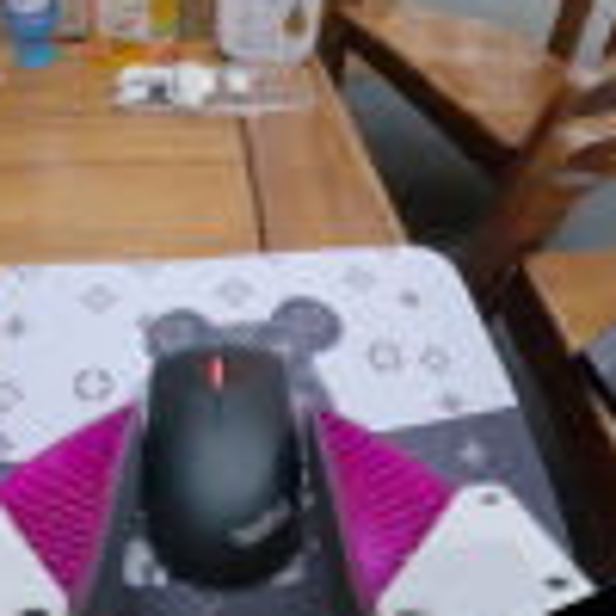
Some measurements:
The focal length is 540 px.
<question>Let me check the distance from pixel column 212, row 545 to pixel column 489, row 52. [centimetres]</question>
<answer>107.9 centimetres</answer>
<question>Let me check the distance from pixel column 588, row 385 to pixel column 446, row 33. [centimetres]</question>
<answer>84.0 centimetres</answer>
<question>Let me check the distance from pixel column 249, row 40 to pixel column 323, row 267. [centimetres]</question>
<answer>24.3 centimetres</answer>
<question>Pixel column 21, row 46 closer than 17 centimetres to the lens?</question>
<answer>No</answer>
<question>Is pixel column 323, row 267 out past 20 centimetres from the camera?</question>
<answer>Yes</answer>
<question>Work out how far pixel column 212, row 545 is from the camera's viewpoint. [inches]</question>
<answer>6.5 inches</answer>
